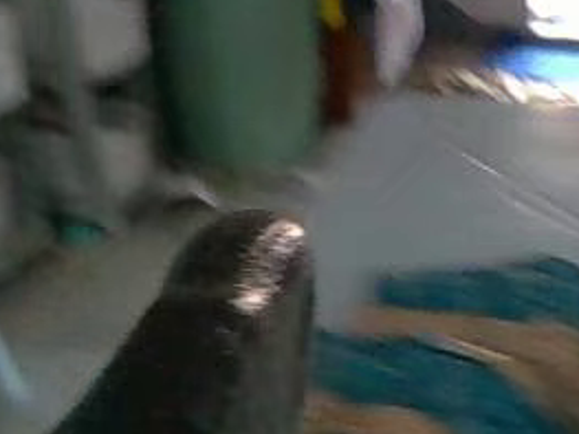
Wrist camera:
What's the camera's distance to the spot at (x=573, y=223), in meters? It's roughly 0.414 meters from the lens.
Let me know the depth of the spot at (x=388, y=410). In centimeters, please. Its depth is about 25.7 centimeters.
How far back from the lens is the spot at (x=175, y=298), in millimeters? Close to 84 millimeters.
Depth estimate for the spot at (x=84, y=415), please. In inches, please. Close to 2.9 inches.
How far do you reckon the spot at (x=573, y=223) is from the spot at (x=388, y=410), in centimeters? They're about 19.7 centimeters apart.
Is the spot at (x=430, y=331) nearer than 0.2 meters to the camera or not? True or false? False.
